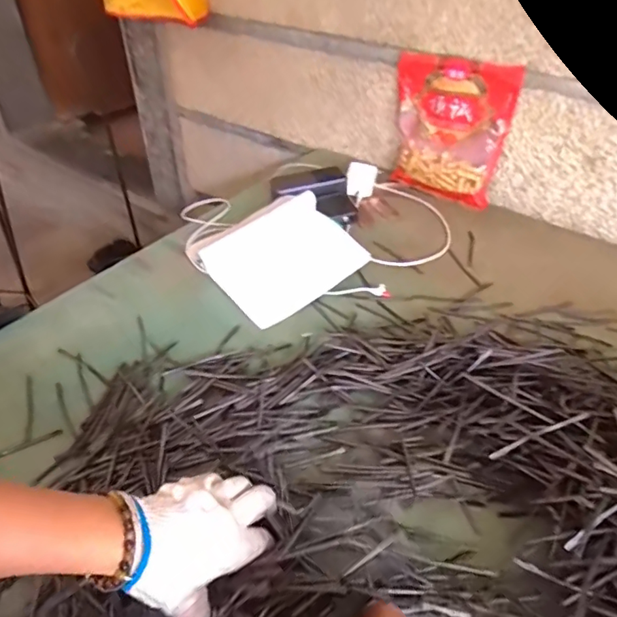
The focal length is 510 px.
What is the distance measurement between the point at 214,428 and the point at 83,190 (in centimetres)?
161.3

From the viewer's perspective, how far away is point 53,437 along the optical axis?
1.788 feet

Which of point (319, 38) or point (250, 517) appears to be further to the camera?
point (319, 38)

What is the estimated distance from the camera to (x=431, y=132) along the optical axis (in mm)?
935

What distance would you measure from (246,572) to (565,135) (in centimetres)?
78.6

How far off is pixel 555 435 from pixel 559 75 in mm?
577

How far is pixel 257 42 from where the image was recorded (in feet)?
3.478

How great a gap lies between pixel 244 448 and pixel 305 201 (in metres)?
0.419

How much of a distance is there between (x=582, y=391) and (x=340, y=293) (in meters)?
0.330

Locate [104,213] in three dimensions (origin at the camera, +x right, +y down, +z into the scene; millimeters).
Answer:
(-700, -327, 1755)

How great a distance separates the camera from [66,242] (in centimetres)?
171.2

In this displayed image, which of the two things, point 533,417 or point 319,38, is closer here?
point 533,417

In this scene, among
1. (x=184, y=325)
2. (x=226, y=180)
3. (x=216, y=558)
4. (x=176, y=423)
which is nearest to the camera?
(x=216, y=558)

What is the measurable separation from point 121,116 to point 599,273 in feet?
6.806

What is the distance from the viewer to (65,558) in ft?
0.988

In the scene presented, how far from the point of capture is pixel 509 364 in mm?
559

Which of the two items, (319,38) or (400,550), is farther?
(319,38)

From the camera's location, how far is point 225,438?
21.18 inches

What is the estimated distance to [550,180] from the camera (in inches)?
33.91

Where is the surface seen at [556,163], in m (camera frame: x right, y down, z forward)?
(0.410, -0.239, 0.844)

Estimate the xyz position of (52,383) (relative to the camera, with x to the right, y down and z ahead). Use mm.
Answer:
(-299, 88, 596)

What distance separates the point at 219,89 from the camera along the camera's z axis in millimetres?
1215

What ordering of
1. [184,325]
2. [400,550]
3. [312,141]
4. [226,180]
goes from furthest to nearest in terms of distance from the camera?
[226,180], [312,141], [184,325], [400,550]
